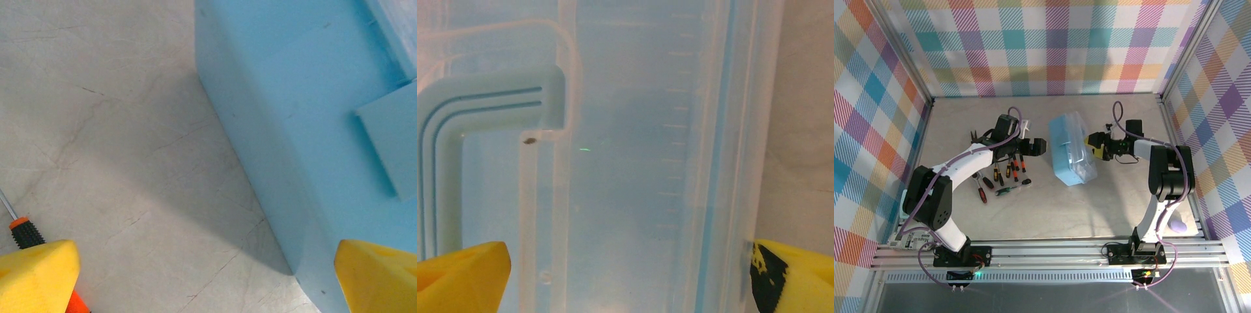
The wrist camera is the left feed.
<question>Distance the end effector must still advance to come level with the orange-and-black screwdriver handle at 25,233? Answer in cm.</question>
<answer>around 5.8 cm</answer>
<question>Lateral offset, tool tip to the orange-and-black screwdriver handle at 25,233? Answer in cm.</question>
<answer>left by 11.7 cm</answer>
